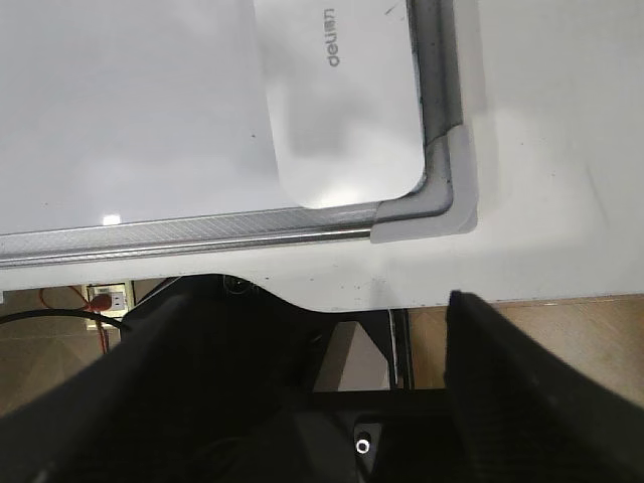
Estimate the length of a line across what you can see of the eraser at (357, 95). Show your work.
True span: about 6.1 cm
Edge pixels: (268, 107), (418, 87)
Apparent span = sqrt((418 - 268)^2 + (107 - 87)^2) = 151 px
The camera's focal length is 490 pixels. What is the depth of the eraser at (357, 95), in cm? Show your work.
Distance = focal length * true span / apparent span = 490 * 6.1 / 151 = 19.8 cm
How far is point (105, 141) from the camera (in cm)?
25.3
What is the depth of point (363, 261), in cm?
24.4
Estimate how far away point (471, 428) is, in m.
0.104
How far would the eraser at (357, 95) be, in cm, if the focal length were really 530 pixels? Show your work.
Distance = focal length * true span / apparent span = 530 * 6.1 / 151 = 21.4 cm
